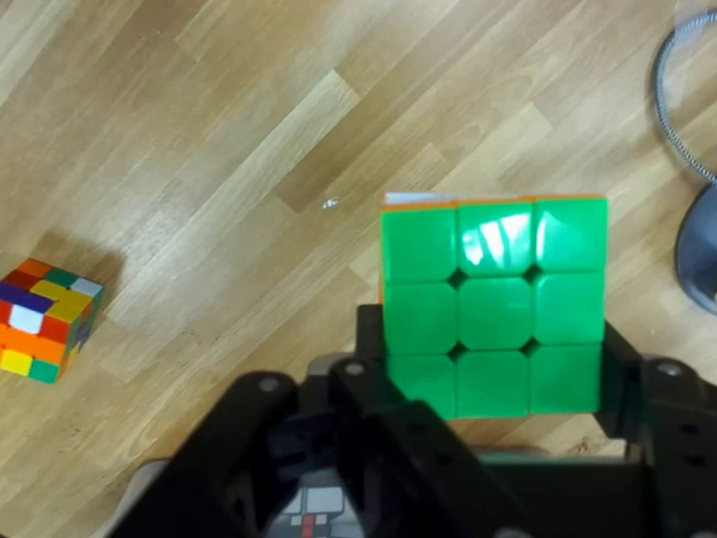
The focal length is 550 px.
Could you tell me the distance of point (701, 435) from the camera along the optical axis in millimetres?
92

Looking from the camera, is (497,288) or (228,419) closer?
(228,419)

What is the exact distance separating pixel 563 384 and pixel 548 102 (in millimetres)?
268

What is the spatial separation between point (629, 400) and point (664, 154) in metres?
0.310

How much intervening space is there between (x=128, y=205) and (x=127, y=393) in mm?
163

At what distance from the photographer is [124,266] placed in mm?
405

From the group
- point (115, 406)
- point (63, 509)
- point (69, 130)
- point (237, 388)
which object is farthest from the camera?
point (63, 509)

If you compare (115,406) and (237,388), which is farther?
(115,406)

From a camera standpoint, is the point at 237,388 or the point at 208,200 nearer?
the point at 237,388

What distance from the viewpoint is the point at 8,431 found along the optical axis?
0.467 meters

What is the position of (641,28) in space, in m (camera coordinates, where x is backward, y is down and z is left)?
(-0.340, -0.152, -0.179)

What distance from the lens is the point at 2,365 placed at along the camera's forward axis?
15.19 inches

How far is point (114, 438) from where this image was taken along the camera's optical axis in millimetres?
474

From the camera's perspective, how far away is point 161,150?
37.0 centimetres

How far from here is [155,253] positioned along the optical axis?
401mm

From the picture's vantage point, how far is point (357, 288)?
417mm

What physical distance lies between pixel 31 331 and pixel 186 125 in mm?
172

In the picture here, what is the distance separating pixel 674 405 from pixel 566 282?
0.141 ft

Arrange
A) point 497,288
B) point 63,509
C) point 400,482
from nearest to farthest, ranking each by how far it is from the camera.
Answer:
point 400,482 < point 497,288 < point 63,509

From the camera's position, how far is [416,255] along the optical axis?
0.137 meters

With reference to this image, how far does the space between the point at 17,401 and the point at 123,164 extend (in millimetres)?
227

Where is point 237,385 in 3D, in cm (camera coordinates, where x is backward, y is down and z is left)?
(-11.8, 2.5, 2.6)

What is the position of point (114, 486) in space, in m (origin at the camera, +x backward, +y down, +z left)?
(-0.498, 0.194, 0.217)
